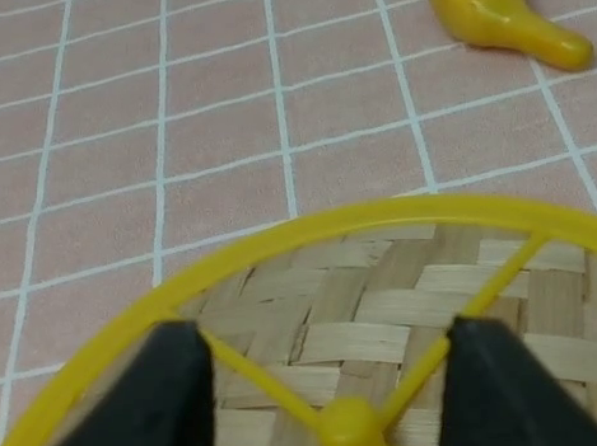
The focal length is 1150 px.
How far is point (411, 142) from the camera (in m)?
0.375
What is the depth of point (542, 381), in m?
0.100
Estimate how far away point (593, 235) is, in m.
0.303
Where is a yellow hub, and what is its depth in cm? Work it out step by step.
Position in the image: (350, 423)
Edge pixels: (320, 443), (384, 433)
Span in the image = sqrt((384 - 320)**2 + (443 - 433)**2) = 65 px
Actual span ~ 1.4 cm
Depth = focal length * actual span / span in the image = 1150 * 1.4 / 65 = 24.8 cm
